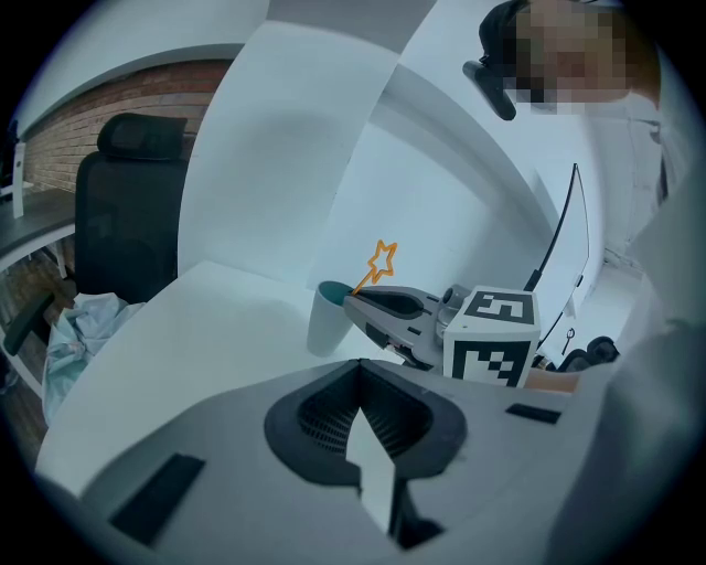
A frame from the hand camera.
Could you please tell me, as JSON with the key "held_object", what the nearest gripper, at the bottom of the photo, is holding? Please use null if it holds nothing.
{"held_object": null}
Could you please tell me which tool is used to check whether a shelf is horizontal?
A spirit level.
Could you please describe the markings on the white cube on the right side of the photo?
The cube has black-and-white square patterns on its faces, like printed visual tags.
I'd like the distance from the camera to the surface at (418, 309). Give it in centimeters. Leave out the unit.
17.9
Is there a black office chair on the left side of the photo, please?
Yes, there is.
